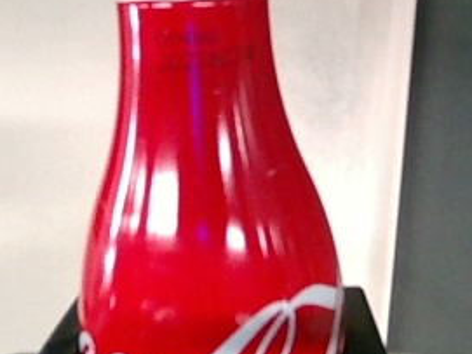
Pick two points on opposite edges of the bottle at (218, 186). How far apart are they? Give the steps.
Real span ≈ 3.6 cm
Edges: (103, 186), (312, 186)
Span in the image = 312 − 103 = 209 px
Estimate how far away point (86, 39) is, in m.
0.329
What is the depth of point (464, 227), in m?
0.314
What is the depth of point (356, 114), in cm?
31.6
